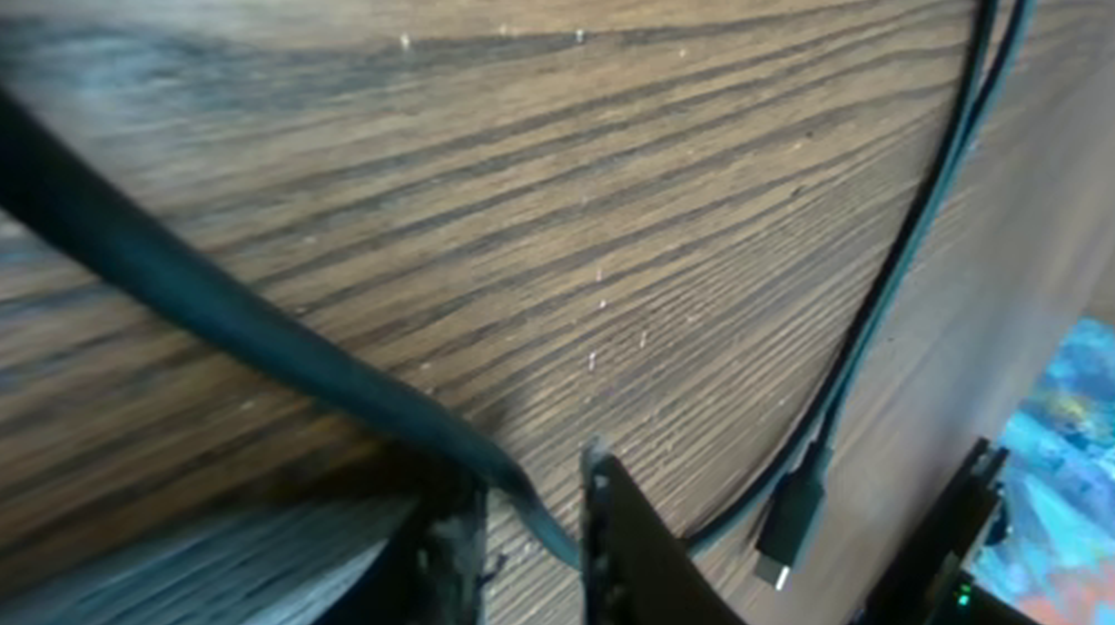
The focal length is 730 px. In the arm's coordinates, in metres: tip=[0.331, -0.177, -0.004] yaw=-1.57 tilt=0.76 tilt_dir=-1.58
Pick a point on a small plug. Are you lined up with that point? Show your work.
Small plug: pixel (797, 497)
Going straight down, the gripper lands at: (497, 451)
Offset right in the picture ≈ 0.106 m
Offset up in the picture ≈ -0.084 m
Picture right, in the arm's axes = (cos(yaw), sin(yaw)) = (cos(-1.57), sin(-1.57)) = (0.001, -1.000)
Picture up, in the arm's axes = (-sin(yaw), cos(yaw)) = (1.000, 0.001)
Move = offset right × picture right + offset up × picture up = 0.106 × (0.001, -1.000) + (-0.084) × (1.000, 0.001) = (-0.084, -0.106) m
New position = tip + move = (0.331, -0.177) + (-0.084, -0.106) = (0.247, -0.283) m
Length of the move = √((-0.084)² + (-0.106)²) = 0.135 m
Lined up (within 0.02 m)? 0.135 ≥ 0.02, so no
